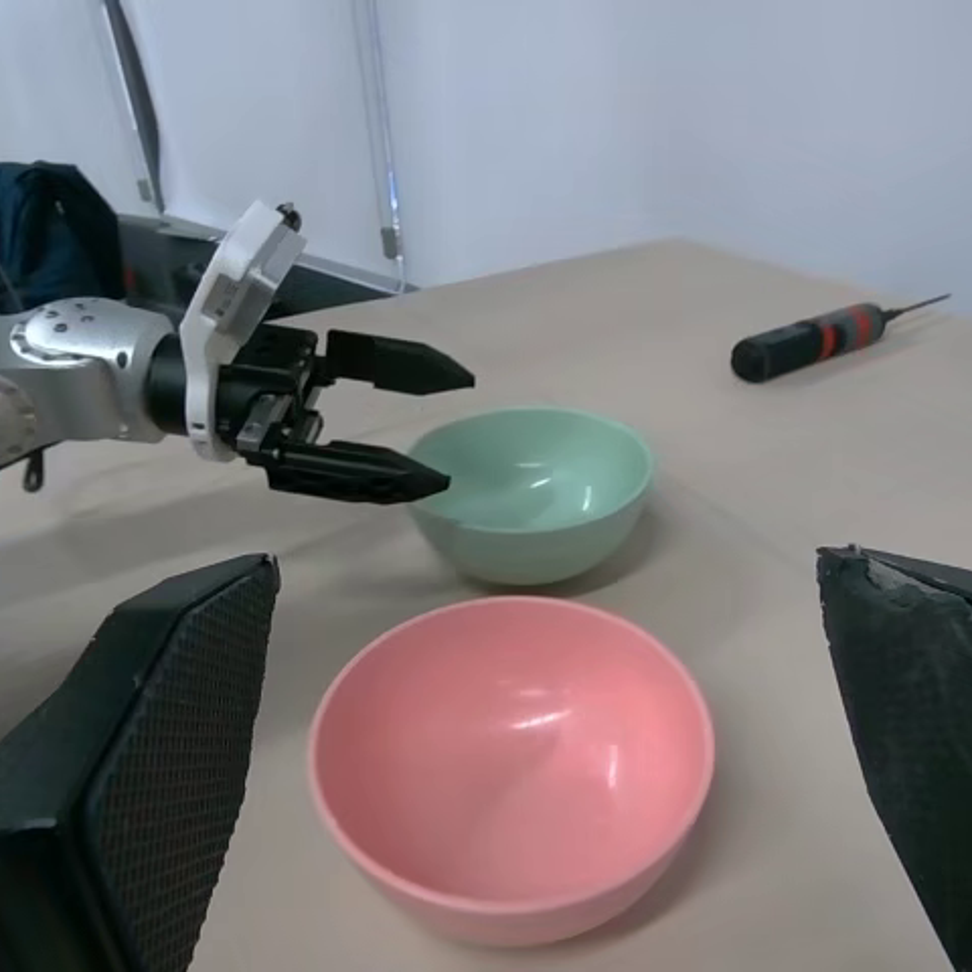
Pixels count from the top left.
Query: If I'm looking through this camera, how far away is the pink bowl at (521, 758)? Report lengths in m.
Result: 0.303 m
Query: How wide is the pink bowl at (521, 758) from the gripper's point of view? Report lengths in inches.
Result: 4.9 in
